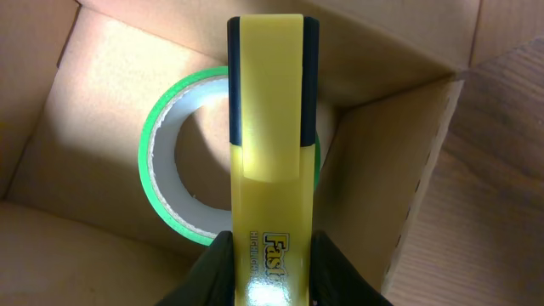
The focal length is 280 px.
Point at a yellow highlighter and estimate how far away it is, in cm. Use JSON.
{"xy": [273, 39], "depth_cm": 7.0}
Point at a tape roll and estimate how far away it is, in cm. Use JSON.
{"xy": [197, 220], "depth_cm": 14.0}
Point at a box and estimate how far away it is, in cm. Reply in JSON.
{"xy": [97, 54], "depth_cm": 17.1}
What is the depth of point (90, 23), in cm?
17.0
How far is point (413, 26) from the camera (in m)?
0.093
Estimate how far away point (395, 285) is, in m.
0.204
